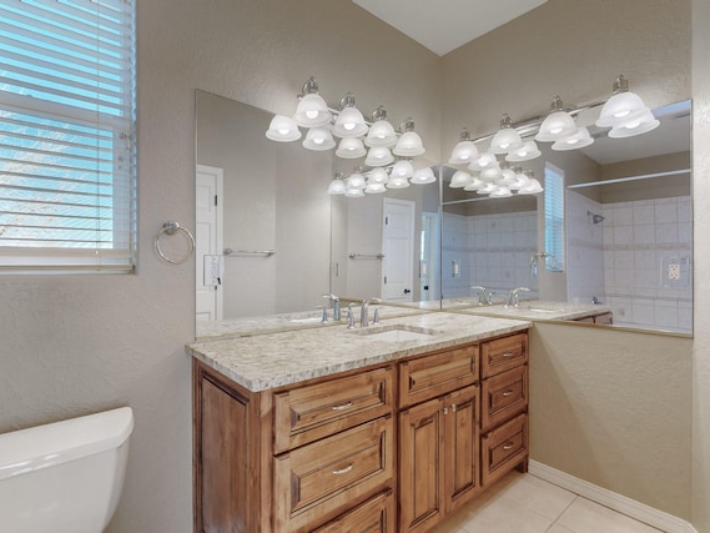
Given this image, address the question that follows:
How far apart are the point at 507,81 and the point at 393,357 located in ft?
6.56

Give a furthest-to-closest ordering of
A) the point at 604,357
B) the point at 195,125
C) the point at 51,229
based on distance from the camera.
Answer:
the point at 604,357, the point at 195,125, the point at 51,229

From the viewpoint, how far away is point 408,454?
147cm

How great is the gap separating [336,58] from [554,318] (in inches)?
76.1

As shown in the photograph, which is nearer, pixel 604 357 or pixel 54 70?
pixel 54 70

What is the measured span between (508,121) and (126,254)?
2.13 metres

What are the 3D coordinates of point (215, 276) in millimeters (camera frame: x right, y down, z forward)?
(-610, 44, 1625)

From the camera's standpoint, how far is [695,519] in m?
1.58

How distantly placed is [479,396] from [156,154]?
5.94 feet

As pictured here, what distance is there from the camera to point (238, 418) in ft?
3.94

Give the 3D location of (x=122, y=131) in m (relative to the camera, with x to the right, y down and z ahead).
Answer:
(-0.88, -0.52, 1.43)

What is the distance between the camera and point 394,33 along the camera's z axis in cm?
240

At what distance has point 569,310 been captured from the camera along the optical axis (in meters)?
2.04

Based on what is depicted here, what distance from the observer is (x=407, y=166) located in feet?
7.95

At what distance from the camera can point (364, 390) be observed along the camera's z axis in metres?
1.35

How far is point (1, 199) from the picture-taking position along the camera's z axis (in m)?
1.23

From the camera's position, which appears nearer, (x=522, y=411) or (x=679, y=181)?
(x=679, y=181)

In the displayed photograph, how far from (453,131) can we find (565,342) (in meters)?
1.61

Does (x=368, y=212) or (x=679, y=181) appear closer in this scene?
(x=679, y=181)

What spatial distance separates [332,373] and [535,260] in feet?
5.44

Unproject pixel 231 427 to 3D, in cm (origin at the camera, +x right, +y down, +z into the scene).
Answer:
(-42, 55, 125)

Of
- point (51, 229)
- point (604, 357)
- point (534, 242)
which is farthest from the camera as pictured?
point (534, 242)

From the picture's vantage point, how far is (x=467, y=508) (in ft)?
6.12
